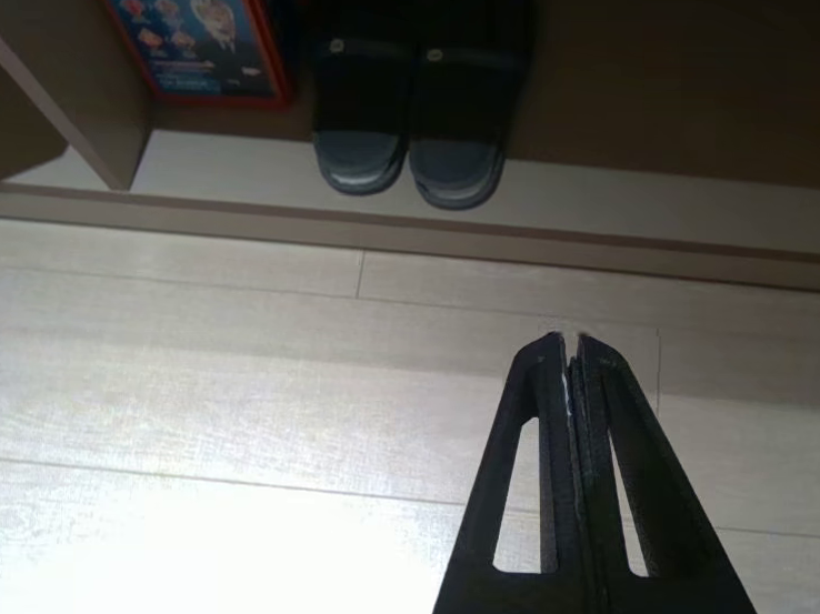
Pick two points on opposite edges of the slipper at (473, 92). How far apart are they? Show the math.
Physical size ~ 9.8 cm
Edges: (416, 83), (518, 100)
Apparent size = sqrt((518 - 416)**2 + (100 - 83)**2) = 103 px
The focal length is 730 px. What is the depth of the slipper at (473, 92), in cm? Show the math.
Depth = focal length * physical size / apparent size = 730 * 9.8 / 103 = 69.5 cm
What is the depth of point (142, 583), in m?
0.64
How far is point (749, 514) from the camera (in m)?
0.67
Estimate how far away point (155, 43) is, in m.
0.64
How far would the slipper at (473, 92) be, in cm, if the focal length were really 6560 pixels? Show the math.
Depth = focal length * physical size / apparent size = 6560 * 9.8 / 103 = 624.2 cm
